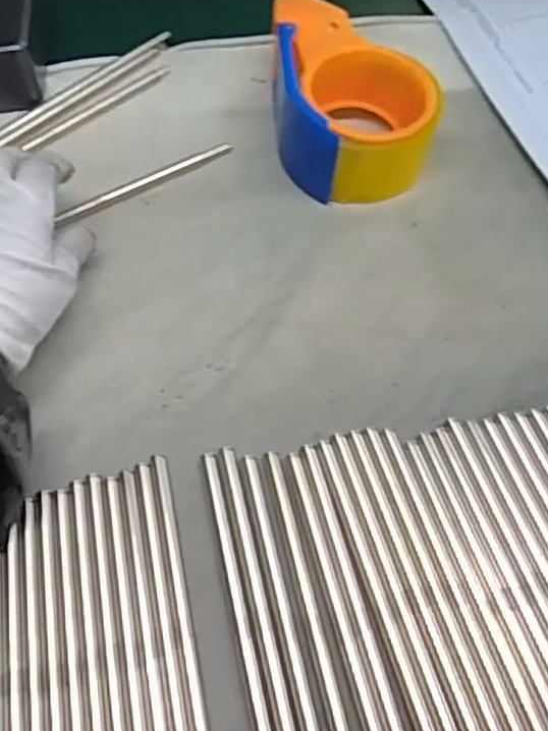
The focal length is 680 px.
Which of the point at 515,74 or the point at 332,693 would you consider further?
the point at 515,74

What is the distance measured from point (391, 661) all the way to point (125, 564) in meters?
0.118

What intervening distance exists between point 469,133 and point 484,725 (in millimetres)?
329

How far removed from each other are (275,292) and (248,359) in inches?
1.77

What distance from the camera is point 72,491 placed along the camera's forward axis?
0.322 metres

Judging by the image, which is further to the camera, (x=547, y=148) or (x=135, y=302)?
(x=547, y=148)

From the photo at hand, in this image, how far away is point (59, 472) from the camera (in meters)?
0.326

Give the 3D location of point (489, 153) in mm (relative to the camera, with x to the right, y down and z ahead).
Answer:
(135, -134, 421)

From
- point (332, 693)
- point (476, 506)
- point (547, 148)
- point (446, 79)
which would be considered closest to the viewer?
point (332, 693)

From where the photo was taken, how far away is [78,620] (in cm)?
29.5

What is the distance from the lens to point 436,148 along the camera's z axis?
426 millimetres

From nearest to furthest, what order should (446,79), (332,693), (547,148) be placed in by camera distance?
1. (332,693)
2. (547,148)
3. (446,79)

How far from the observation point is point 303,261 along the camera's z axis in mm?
387

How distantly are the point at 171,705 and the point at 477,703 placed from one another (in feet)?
0.391

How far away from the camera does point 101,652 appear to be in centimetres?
28.9

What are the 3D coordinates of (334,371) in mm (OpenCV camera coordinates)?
(31, 2, 352)

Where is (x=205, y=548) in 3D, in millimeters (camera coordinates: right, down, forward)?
(-31, 81, 310)

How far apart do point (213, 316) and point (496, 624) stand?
20.0 cm

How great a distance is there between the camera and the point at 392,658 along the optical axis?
0.287 m

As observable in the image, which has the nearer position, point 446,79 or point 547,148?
point 547,148

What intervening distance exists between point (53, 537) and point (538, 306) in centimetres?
27.2

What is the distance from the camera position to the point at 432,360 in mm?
352

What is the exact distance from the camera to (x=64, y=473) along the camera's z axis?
326 millimetres
